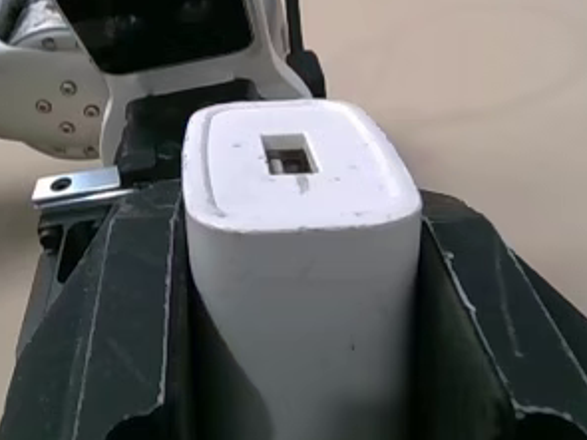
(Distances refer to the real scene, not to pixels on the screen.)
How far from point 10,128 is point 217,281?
0.221 m

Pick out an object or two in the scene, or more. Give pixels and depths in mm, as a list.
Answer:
- charger [299, 287]: 70 mm

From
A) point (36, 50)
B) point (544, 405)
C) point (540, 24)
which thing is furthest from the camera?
point (540, 24)

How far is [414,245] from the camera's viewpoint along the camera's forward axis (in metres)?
0.074

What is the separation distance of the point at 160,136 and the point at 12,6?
109 mm

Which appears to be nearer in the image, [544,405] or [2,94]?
[544,405]

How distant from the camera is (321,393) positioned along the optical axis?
7.4 cm

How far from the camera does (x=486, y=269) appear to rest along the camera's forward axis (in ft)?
0.239

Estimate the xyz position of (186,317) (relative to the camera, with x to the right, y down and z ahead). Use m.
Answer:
(-0.009, 0.008, 0.068)

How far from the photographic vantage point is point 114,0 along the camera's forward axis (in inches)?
6.08

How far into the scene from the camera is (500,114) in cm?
33.7

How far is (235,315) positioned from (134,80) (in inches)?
4.93

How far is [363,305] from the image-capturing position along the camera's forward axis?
0.236ft

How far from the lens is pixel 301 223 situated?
0.069 metres

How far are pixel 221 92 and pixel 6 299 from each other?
0.416ft

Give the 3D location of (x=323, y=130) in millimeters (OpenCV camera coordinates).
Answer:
(3, -10, 89)

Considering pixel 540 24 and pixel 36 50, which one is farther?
pixel 540 24

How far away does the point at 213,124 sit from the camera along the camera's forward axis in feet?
0.298
